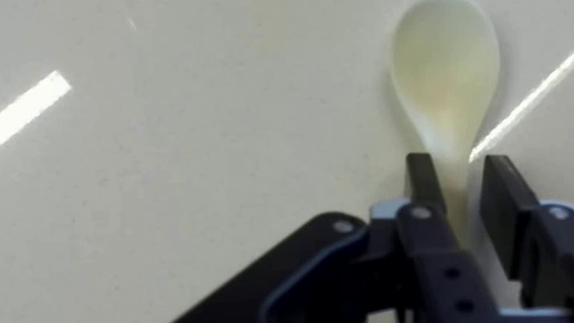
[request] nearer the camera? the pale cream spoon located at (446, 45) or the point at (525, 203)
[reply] The point at (525, 203).
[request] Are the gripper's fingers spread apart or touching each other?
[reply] The gripper's fingers are spread apart, with the spoon's handle between them.
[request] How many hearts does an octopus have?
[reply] An octopus has three hearts.
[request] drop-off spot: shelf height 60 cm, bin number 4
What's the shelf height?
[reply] The shelf height is 60 cm.
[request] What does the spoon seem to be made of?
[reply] Plastic, by the look of it
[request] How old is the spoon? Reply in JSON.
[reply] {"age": null, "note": "can't tell from the photo"}
